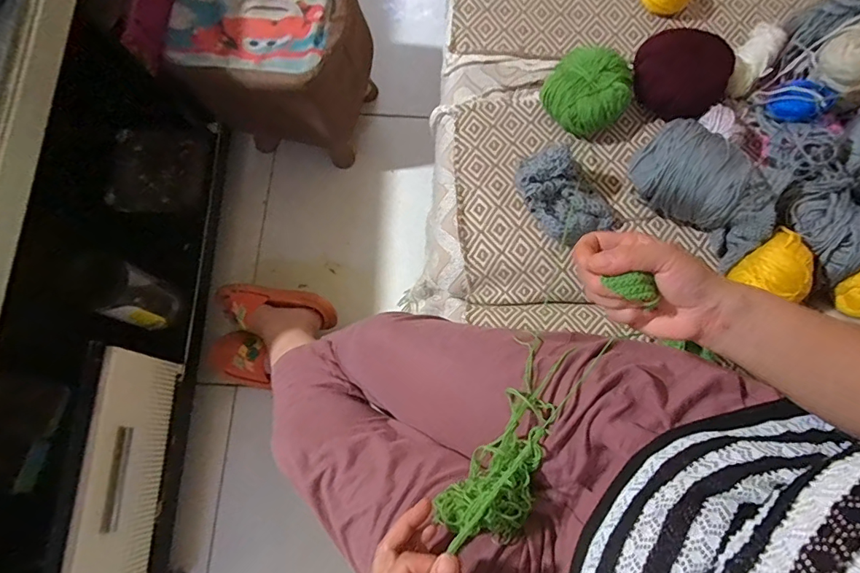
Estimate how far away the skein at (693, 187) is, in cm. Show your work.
Edges: (651, 139), (765, 241)
Actual span ≈ 16.6 cm
Span in pixels = √((765 - 651)² + (241 - 139)²) = 153 px
Focal length ≈ 450 px
Distance = focal length · actual span / span in pixels = 450 · 16.6 / 153 = 48.8 cm
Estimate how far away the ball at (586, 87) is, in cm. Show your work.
Edges: (621, 55), (558, 124)
Actual span ≈ 10.7 cm
Span in pixels = √((621 - 558)² + (124 - 55)²) = 93 px
Distance = focal length · actual span / span in pixels = 450 · 10.7 / 93 = 51.8 cm
